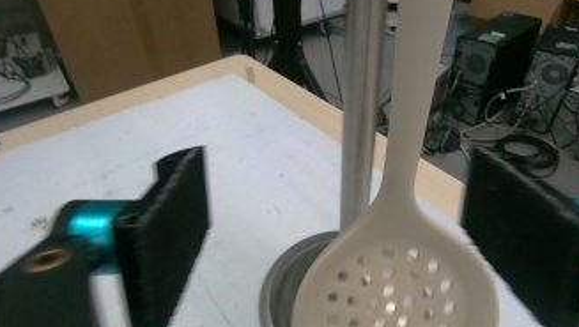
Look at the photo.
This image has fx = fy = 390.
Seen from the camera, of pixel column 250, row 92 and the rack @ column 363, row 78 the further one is pixel column 250, row 92.
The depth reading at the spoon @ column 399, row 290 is 17 cm.
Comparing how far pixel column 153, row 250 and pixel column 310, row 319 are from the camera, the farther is pixel column 310, row 319.
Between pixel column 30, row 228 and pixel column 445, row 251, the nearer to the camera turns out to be pixel column 445, row 251.
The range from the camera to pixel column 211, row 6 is 195 cm.
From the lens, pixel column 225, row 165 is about 47 cm away.
